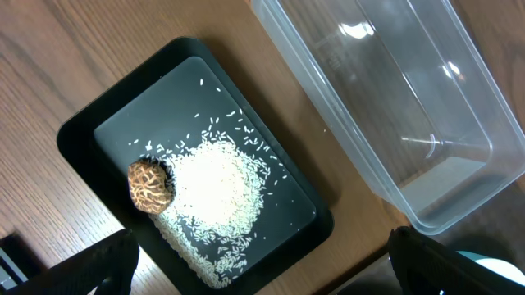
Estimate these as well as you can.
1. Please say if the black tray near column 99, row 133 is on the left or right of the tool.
The answer is left.
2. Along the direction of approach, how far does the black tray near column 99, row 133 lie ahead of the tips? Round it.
22 centimetres or so.
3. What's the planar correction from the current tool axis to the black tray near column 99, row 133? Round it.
Shift 19 centimetres left and 5 centimetres down.
